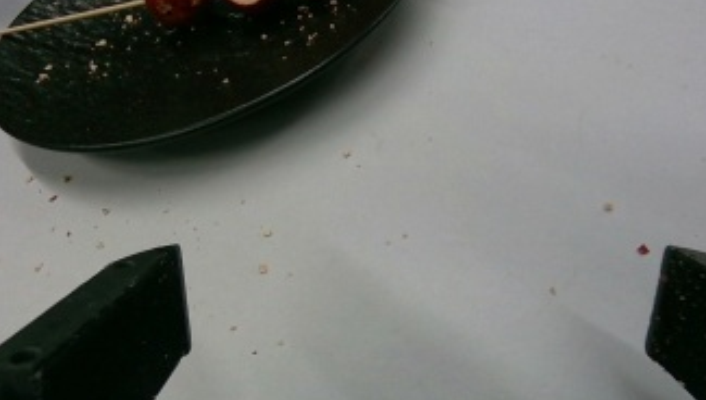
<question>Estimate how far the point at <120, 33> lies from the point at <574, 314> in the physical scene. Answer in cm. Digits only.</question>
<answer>24.3</answer>
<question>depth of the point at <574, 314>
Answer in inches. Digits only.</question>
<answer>4.5</answer>
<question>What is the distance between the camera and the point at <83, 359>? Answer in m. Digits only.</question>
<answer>0.062</answer>
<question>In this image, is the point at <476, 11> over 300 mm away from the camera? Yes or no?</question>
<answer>No.</answer>
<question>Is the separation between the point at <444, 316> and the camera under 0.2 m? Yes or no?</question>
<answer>Yes.</answer>
